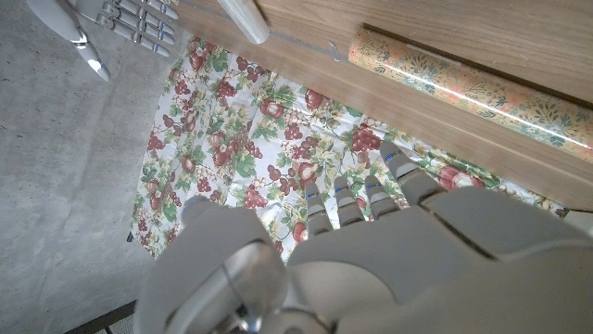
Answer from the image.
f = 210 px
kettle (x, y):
Not visible
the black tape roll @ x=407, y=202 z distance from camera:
Not in frame
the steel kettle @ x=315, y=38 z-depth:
No steel kettle visible
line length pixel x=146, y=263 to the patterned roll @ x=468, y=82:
167.8 cm
